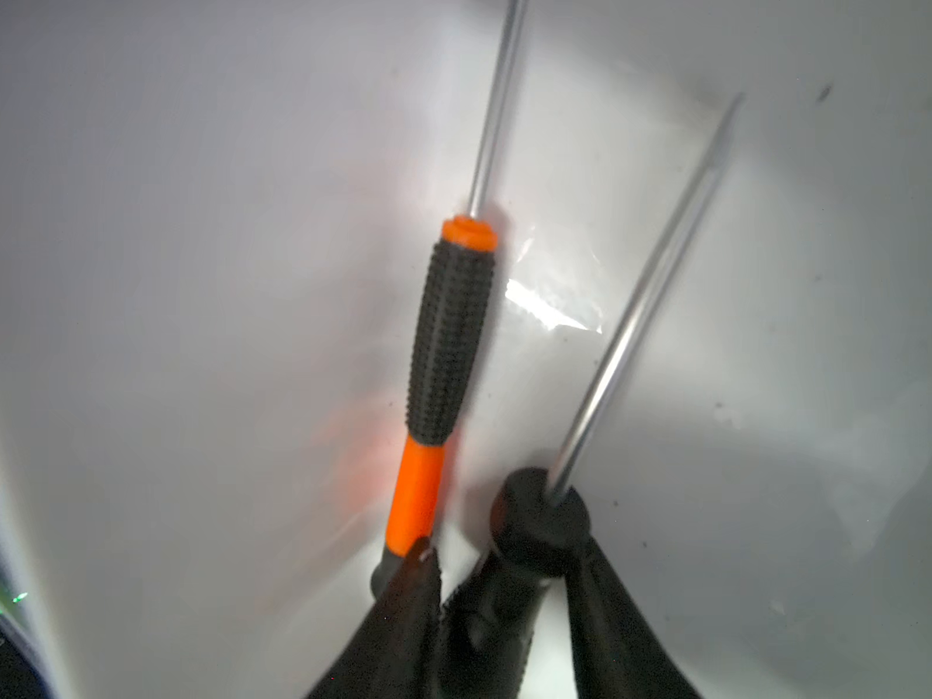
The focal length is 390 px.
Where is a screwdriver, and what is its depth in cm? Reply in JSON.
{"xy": [460, 269], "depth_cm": 7.9}
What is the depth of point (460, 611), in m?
0.10
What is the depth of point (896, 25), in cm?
6.4
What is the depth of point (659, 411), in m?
0.09
